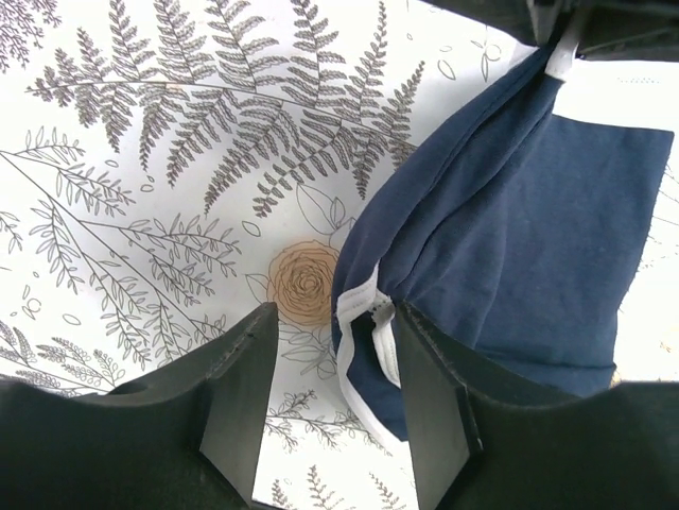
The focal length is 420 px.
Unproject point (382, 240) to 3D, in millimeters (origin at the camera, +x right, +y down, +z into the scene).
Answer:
(13, -6, 132)

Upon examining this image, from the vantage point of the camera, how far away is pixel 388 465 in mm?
207

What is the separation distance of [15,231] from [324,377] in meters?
0.15

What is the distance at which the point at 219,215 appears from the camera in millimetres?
178

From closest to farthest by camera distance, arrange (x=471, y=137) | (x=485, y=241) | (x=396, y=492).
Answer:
1. (x=471, y=137)
2. (x=485, y=241)
3. (x=396, y=492)

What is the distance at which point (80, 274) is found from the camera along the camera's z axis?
0.588 ft

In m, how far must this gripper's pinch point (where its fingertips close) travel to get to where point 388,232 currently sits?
0.04

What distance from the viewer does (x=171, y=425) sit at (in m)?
0.06

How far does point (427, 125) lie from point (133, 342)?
161mm

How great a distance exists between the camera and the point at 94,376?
0.19 m

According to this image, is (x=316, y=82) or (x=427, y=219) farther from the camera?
(x=316, y=82)

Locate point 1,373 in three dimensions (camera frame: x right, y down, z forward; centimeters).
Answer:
(-15.2, 5.1, 18.5)

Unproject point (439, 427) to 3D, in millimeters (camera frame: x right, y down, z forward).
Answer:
(20, 34, 85)

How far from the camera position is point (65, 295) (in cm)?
18.0

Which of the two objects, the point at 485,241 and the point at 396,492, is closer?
the point at 485,241

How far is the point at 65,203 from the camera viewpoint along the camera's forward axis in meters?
0.17

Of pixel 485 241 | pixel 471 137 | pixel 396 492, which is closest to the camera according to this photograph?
pixel 471 137

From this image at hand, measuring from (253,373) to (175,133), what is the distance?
112mm

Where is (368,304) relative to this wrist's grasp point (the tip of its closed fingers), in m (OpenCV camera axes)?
(0.012, -0.003, 0.001)

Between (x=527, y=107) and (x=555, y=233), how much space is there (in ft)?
0.30

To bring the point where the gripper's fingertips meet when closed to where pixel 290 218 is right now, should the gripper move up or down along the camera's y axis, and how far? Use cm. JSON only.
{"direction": "up", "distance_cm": 3.7}

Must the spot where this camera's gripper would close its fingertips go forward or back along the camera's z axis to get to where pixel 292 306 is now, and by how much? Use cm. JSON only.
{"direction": "forward", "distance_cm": 3.9}

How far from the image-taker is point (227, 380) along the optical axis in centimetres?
8.5

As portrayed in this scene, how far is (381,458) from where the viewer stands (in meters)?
0.21

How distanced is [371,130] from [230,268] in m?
0.09

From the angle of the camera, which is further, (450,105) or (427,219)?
(450,105)

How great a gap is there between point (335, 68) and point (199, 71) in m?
0.06
